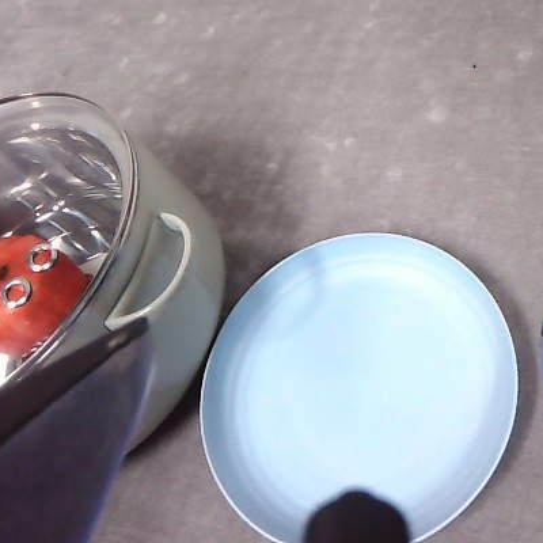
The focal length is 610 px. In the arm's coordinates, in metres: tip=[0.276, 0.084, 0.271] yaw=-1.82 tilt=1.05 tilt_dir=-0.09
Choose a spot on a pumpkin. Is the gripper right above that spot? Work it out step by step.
Pumpkin: pixel (14, 296)
Where the gripper would land: below the picture
Error right in the picture ≈ -0.252 m
Error up in the picture ≈ 0.130 m
Picture right, in the arm's axes = (cos(yaw), sin(yaw)) = (cos(-1.82), sin(-1.82)) = (-0.247, -0.969)
Picture up, in the arm's axes = (-sin(yaw), cos(yaw)) = (0.969, -0.247)
Move = error right × picture right + error up × picture up = -0.252 × (-0.247, -0.969) + 0.130 × (0.969, -0.247) = (0.188, 0.212) m
New position = tip + move = (0.276, 0.084) + (0.188, 0.212) = (0.464, 0.296) m
Distance to move = √(0.188² + 0.212²) = 0.283 m
Lined up (within 0.02 m)? 0.283 ≥ 0.02, so no
